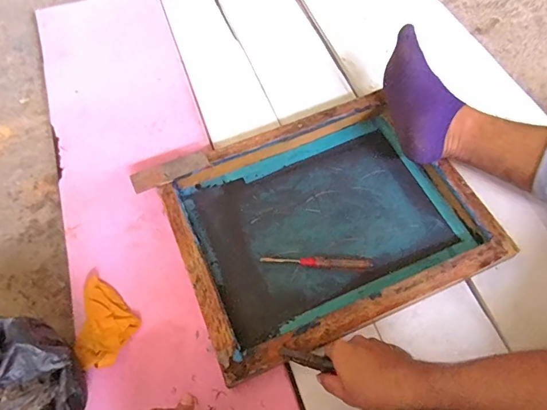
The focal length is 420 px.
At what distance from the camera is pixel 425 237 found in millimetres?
665

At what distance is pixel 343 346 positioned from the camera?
0.509 metres

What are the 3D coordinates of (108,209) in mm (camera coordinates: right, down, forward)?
(-275, 7, 702)

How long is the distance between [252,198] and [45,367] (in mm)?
372

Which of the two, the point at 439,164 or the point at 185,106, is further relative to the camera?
the point at 185,106

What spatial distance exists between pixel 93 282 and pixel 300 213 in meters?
0.334

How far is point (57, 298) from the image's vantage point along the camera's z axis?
2.132 ft

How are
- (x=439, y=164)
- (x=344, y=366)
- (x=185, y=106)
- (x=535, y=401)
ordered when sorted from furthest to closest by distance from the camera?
(x=185, y=106) > (x=439, y=164) > (x=344, y=366) > (x=535, y=401)

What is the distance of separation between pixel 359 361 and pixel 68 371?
33.3 cm

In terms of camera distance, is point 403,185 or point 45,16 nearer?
point 403,185

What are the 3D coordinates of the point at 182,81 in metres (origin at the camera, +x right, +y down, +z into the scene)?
(-0.176, -0.239, 0.819)

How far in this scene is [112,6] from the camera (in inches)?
36.65

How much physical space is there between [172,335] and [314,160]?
361mm

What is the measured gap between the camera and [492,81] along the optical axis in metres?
0.829

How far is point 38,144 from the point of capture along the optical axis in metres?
0.791

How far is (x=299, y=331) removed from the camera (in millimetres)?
571

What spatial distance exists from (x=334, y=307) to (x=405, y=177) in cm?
25.5

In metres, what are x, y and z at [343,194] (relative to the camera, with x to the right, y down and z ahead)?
(0.116, -0.017, 0.702)

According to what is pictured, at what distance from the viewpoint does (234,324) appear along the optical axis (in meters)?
0.609

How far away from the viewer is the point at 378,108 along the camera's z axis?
74.2cm

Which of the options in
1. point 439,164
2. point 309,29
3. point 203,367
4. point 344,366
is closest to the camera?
point 344,366

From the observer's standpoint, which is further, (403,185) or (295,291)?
(403,185)

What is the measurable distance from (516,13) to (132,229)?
870 mm
